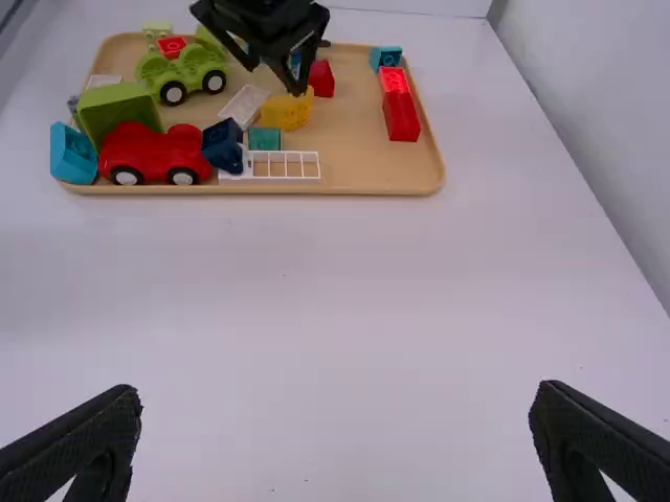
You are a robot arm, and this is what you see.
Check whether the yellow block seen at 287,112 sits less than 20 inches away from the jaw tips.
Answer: yes
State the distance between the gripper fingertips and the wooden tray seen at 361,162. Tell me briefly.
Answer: approx 14.4 inches
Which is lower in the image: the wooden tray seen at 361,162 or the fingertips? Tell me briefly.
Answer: In the image, the fingertips appear lower than the wooden tray seen at 361,162.
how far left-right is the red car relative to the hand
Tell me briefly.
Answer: It's 6.9 inches to the left.
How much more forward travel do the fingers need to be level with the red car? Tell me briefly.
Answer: About 11.4 inches, forward only.
